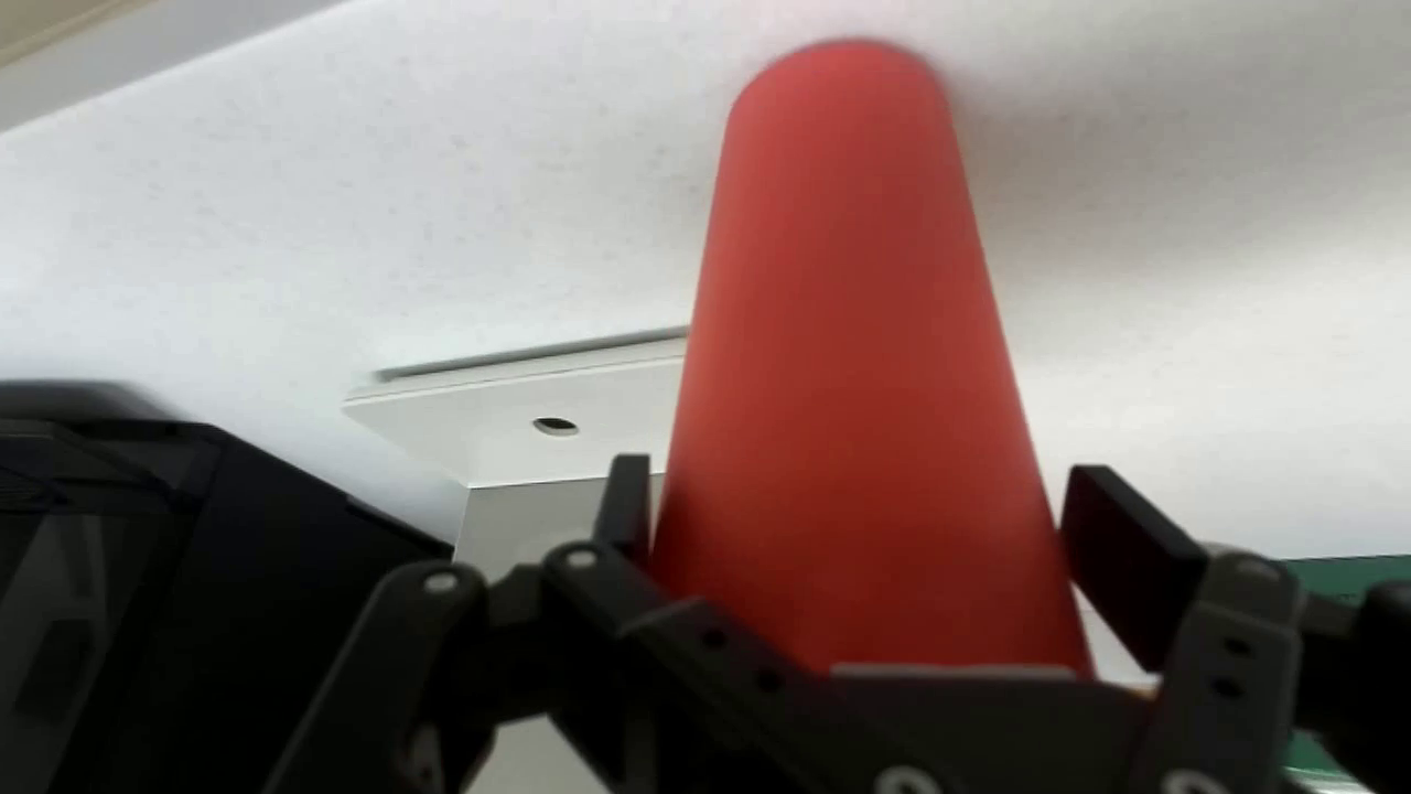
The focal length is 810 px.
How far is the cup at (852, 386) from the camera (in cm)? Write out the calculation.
Physical size ≈ 6.7 cm
Endpoints: (674, 433), (1005, 347)
Size in the image = √((1005 − 674)² + (433 − 347)²) = 342 px
Depth = focal length × physical size ÷ size in the image = 810 × 6.7 ÷ 342 = 15.9 cm
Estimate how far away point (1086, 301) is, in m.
0.283
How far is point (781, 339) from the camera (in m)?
0.152
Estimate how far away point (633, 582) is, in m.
0.112
